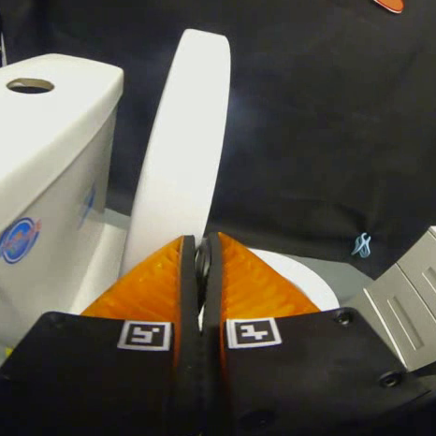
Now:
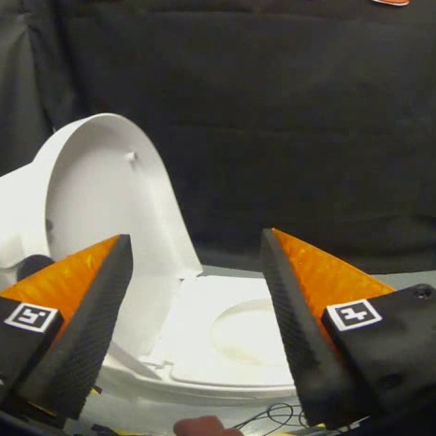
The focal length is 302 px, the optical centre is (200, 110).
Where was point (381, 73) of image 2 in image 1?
[353, 64]
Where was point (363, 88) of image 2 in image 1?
[332, 73]
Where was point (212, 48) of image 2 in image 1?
out of view
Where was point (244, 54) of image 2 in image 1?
[232, 7]
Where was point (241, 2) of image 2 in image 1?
out of view
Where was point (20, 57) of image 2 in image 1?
out of view
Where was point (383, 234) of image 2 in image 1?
[303, 216]
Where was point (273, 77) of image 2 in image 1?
[252, 37]
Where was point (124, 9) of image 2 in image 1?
out of view
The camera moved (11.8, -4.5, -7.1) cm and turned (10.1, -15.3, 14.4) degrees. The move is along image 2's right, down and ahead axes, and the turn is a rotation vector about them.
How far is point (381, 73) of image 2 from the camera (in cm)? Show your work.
In image 1: (353, 64)
Lens distortion: too large to triangulate
Depth ≈ 90.2 cm
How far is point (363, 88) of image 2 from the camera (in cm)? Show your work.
In image 1: (332, 73)
Lens distortion: too large to triangulate
Depth ≈ 92.9 cm
